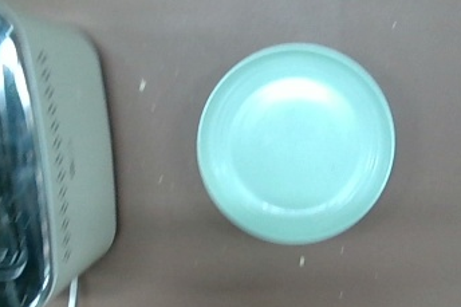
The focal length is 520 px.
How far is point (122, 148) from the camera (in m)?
0.554
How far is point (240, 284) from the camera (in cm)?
58.0
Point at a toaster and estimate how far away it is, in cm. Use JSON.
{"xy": [0, 83], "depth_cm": 36.6}
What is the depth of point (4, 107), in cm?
36.9
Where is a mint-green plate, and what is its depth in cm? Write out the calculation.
Location: (298, 126)
Edge pixels: (296, 44), (296, 243)
Span in pixels = 243 - 44 = 199 px
Physical span: about 20.0 cm
Distance = focal length * physical span / span in pixels = 520 * 20.0 / 199 = 52.3 cm
